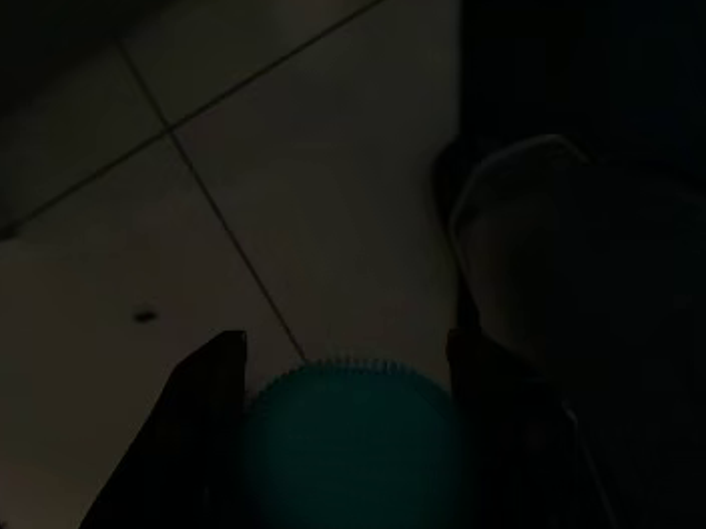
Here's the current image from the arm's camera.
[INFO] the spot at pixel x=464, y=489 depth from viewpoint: 8.6 centimeters
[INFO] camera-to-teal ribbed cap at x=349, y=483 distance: 8.4 centimeters
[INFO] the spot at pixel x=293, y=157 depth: 60.0 centimeters
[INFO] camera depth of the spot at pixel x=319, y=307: 62.2 centimeters
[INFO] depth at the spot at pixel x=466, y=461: 8.8 centimeters
